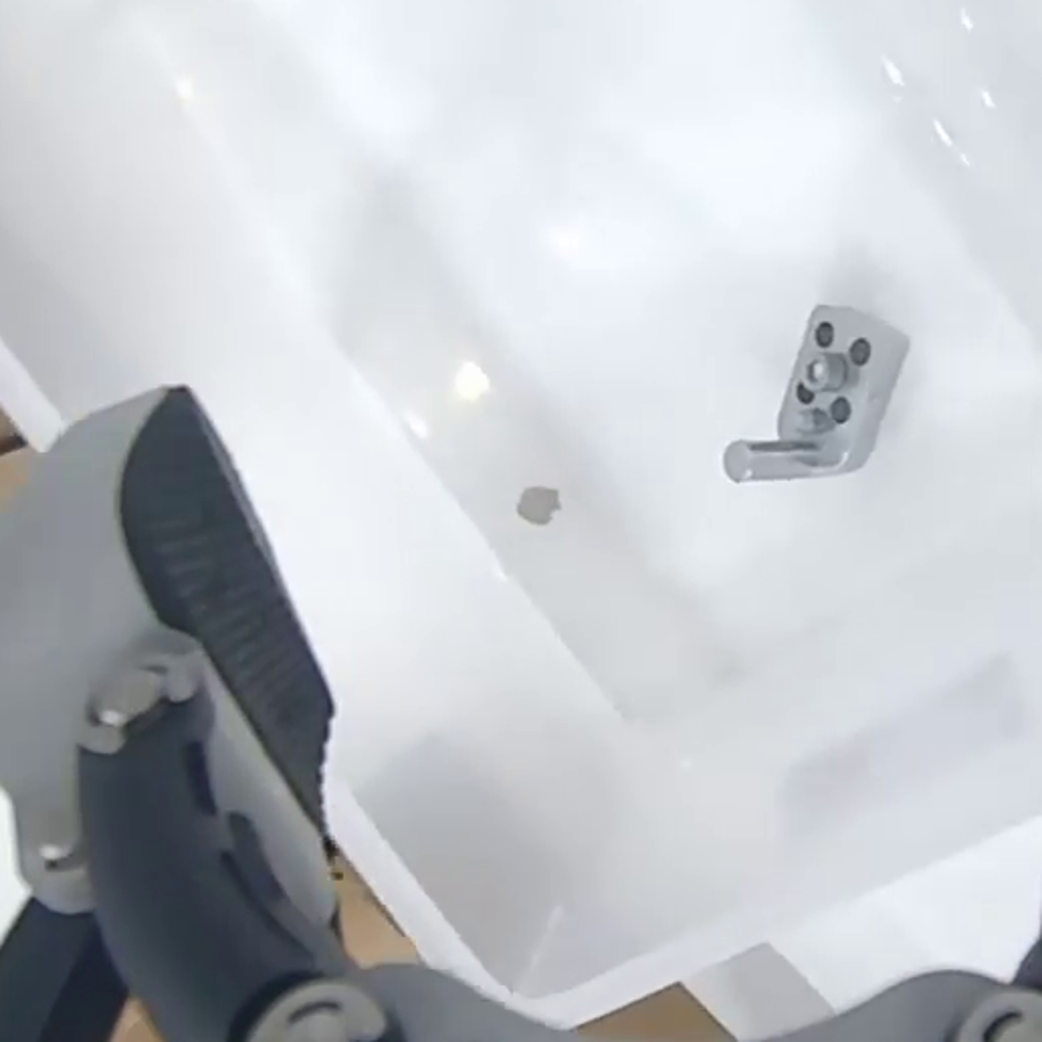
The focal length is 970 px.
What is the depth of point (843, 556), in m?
0.26
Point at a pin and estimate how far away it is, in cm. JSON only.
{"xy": [826, 392], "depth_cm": 23.7}
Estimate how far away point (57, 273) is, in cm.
24.5
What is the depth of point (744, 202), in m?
0.24
